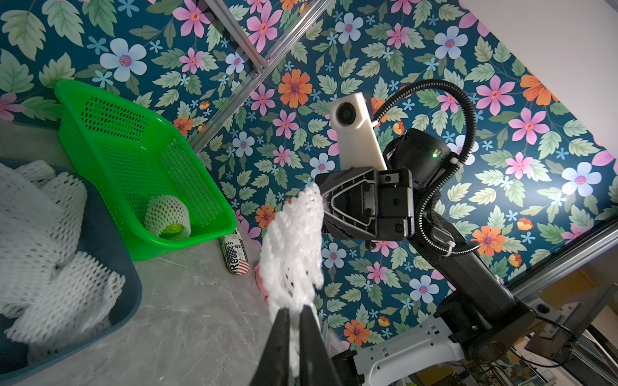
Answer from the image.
range to the green perforated basket at <116, 134>: 52.2 centimeters
the point at <484, 199> depth beyond the point at <324, 346>: 58.7 centimeters
distance between the green perforated basket at <116, 134> and the point at <122, 161>: 7.3 centimeters
the point at <505, 181> observed depth: 64.0 centimeters
